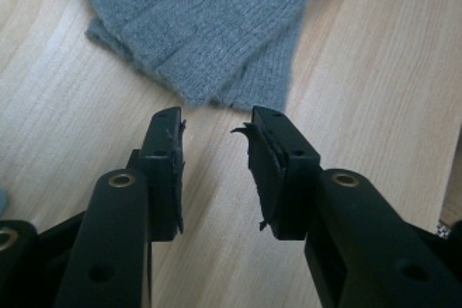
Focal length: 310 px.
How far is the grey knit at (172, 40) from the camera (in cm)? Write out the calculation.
Real span ≈ 9.7 cm
Endpoints: (93, 40), (295, 40)
Span in pixels = 295 - 93 = 202 px
Depth = focal length · real span / span in pixels = 310 · 9.7 / 202 = 14.9 cm
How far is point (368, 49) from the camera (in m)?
0.158
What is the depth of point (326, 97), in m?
0.149
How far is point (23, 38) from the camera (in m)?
0.134
